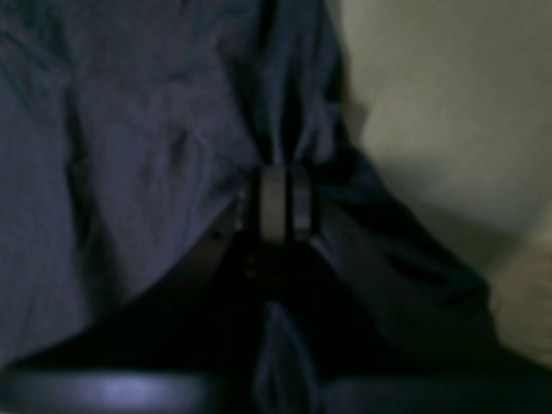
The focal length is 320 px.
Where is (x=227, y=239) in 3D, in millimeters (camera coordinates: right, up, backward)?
(-12, -8, -81)

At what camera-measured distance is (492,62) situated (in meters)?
0.106

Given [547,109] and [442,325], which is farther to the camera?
[547,109]

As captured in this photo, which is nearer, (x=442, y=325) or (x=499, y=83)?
(x=442, y=325)

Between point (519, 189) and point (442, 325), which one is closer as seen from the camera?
point (442, 325)

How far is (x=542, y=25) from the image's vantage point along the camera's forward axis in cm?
10.3

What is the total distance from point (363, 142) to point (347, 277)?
0.066m

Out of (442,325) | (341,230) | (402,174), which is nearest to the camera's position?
(442,325)

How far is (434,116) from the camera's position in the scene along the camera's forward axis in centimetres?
11.1

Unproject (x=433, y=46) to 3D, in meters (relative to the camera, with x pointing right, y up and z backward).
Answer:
(0.056, 0.058, -0.111)

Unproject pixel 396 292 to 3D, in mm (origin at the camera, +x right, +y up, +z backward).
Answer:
(24, -17, -62)

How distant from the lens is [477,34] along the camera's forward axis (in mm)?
108

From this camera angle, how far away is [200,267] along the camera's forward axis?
0.071 m

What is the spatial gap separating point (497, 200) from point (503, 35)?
57mm

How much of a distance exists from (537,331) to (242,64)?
5.66 inches

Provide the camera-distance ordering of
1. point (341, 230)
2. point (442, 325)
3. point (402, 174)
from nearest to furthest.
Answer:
point (442, 325) < point (341, 230) < point (402, 174)

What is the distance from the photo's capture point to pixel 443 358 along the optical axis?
0.047 metres

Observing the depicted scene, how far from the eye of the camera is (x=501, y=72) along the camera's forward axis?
0.105m

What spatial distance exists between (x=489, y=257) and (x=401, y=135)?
2.02 inches

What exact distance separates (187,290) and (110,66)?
138mm

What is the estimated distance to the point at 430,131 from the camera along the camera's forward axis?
111mm

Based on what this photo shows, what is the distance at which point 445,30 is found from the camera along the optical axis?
11.0 cm

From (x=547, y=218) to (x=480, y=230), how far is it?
2.0 centimetres
